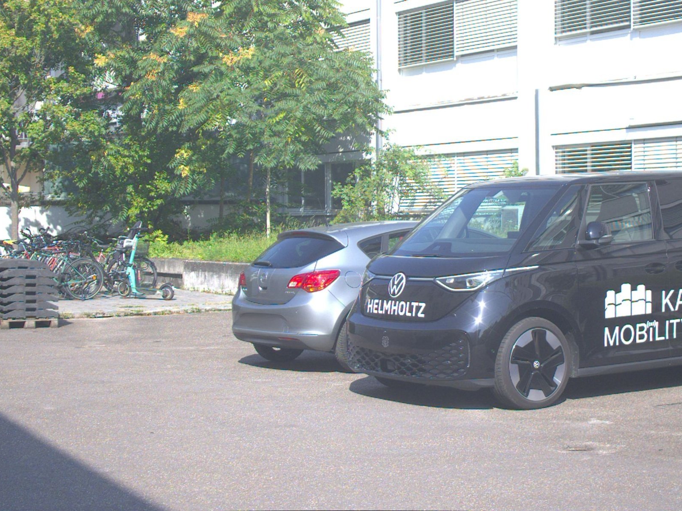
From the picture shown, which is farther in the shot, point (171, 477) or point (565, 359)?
point (565, 359)

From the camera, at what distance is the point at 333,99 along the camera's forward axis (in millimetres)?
27625

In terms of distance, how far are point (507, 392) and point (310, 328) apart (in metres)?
3.03

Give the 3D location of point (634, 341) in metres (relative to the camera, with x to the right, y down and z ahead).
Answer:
(2.41, 0.70, 12.03)

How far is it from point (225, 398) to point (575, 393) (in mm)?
2954

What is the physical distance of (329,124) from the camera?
27.5 metres

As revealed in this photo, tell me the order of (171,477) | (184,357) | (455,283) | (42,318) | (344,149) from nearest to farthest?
(171,477)
(455,283)
(184,357)
(42,318)
(344,149)

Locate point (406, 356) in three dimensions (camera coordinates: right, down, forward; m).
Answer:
(0.52, 0.80, 11.73)

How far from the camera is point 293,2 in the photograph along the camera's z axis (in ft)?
101

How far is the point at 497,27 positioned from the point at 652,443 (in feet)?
62.9

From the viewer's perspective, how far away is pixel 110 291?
24.9 m

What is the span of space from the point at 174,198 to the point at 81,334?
438 inches

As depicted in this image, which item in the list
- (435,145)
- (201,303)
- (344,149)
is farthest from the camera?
(344,149)

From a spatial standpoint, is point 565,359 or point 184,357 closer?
point 565,359

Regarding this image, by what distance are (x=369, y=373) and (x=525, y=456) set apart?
112 inches

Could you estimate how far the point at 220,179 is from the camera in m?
29.5

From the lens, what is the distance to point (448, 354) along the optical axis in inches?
459

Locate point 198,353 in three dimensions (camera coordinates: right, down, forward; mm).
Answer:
(-1650, 1130, 16981)

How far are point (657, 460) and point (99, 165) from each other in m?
21.9

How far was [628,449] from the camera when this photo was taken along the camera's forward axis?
9.96 meters

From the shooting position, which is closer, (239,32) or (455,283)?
(455,283)

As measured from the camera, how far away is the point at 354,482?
8517 mm

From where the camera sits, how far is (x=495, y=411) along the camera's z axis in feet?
38.3
